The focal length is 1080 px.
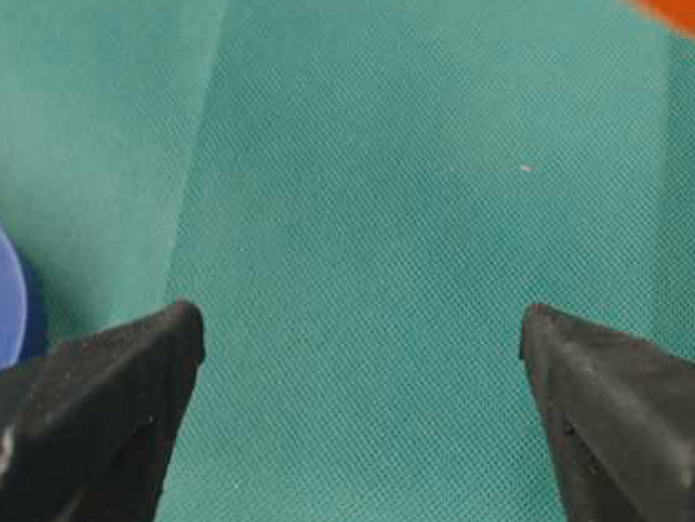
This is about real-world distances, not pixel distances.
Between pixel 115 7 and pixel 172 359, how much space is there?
0.594 ft

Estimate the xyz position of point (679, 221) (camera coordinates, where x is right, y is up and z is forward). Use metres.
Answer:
(0.084, 0.010, 0.273)

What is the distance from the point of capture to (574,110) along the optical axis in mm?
284

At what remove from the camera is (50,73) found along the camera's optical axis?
28.8 centimetres

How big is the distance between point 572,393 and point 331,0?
19.2 centimetres

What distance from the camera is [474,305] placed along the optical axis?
26.5cm

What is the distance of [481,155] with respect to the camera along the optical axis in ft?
0.917

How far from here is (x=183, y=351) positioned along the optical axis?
14.4 centimetres

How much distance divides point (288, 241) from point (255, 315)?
21 millimetres

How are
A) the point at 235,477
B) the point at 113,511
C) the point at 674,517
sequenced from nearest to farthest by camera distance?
the point at 674,517
the point at 113,511
the point at 235,477

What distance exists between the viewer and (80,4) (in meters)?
0.295

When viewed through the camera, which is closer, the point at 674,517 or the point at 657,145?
the point at 674,517

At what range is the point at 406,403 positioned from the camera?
0.843 ft

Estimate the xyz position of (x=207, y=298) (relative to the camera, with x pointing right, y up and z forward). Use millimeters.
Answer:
(-34, -9, 266)

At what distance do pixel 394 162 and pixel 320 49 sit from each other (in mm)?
38

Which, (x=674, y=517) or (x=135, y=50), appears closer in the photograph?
(x=674, y=517)

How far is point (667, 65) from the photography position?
0.289 meters

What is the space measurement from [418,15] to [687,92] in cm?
7.5

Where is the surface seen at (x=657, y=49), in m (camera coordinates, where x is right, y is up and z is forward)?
(0.083, 0.057, 0.290)

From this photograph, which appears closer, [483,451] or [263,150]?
[483,451]

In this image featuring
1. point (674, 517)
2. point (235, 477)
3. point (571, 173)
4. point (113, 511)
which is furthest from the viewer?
point (571, 173)

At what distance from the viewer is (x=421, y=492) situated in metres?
0.250

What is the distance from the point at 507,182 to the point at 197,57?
0.089 m
